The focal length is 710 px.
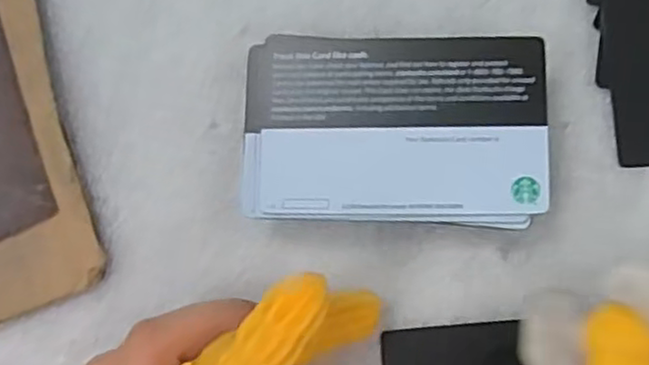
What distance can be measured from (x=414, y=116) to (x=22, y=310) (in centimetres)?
14.3

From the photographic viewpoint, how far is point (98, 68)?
9.85 inches

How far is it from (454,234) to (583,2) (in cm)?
8.7

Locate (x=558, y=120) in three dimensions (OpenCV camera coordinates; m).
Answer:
(0.076, -0.020, 0.223)

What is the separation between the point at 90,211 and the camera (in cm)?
24.2

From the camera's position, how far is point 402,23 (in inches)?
9.21

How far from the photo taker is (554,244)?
218mm

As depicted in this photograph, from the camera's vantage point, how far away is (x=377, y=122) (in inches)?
8.40

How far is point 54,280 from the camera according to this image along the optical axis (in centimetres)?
24.2

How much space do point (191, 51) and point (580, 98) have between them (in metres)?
0.13

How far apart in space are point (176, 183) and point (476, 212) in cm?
10.0

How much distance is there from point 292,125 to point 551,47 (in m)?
0.09

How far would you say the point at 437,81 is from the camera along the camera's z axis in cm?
21.2

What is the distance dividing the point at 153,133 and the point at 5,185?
0.05 m

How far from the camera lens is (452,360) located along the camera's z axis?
22.2 centimetres

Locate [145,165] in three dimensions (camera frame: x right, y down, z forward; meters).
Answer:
(-0.059, -0.006, 0.244)

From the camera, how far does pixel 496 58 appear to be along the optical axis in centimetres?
20.9

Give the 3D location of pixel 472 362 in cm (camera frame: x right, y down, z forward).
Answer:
(4.7, 5.6, 22.0)
